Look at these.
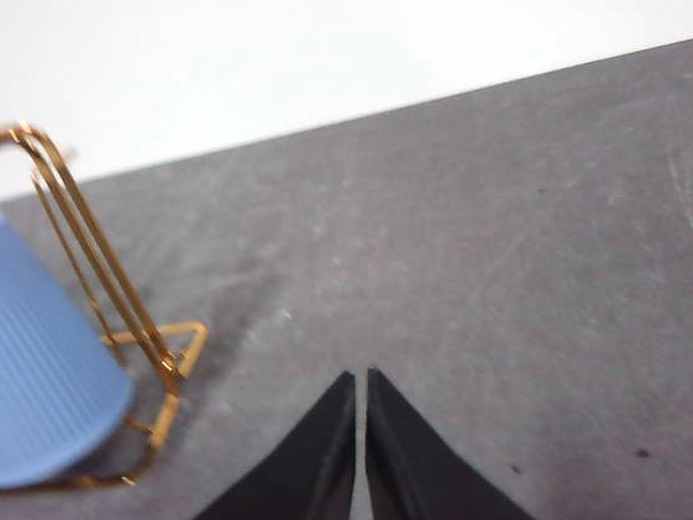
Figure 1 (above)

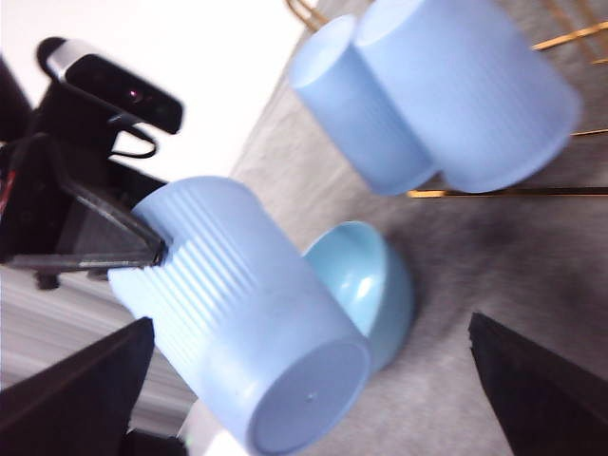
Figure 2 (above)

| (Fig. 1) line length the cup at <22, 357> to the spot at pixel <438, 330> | 212 millimeters |
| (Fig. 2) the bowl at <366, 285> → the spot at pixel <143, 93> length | 209 millimeters |
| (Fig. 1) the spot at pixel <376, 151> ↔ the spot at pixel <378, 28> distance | 151 millimeters |
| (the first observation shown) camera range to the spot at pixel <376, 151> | 589 millimeters |
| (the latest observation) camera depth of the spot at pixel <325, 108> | 272 millimeters |
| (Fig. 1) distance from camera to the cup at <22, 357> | 249 millimeters |
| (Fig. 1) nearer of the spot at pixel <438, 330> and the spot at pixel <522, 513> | the spot at pixel <522, 513> |
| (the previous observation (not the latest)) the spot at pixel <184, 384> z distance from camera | 354 millimeters |
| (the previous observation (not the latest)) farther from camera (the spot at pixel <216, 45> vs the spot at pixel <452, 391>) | the spot at pixel <216, 45> |
